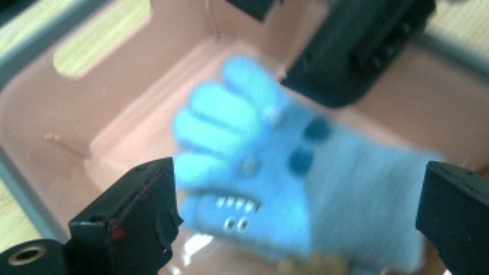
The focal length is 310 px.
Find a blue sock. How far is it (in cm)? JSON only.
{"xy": [304, 192], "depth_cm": 14.9}
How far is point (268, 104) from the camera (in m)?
0.164
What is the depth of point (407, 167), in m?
0.140
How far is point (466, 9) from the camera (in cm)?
27.2
